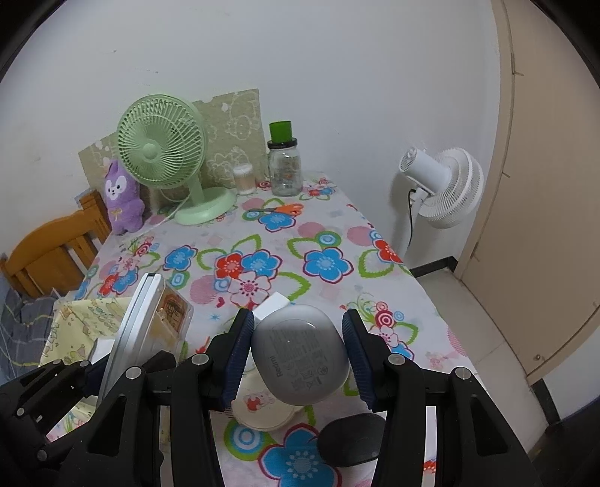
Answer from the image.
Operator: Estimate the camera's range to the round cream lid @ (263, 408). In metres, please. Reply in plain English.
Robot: The camera is separated from the round cream lid @ (263, 408) by 0.207 m.
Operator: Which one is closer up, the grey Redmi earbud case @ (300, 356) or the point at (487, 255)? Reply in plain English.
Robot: Of the two, the grey Redmi earbud case @ (300, 356) and the point at (487, 255), the one nearest the camera is the grey Redmi earbud case @ (300, 356).
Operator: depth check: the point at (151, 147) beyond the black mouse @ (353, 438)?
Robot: yes
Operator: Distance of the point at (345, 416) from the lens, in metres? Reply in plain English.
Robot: The camera sees the point at (345, 416) at a depth of 0.200 m.
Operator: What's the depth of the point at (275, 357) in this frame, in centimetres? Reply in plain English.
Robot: The depth of the point at (275, 357) is 10.1 cm.
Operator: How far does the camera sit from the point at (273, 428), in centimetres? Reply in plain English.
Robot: The range from the camera to the point at (273, 428) is 19.1 cm.
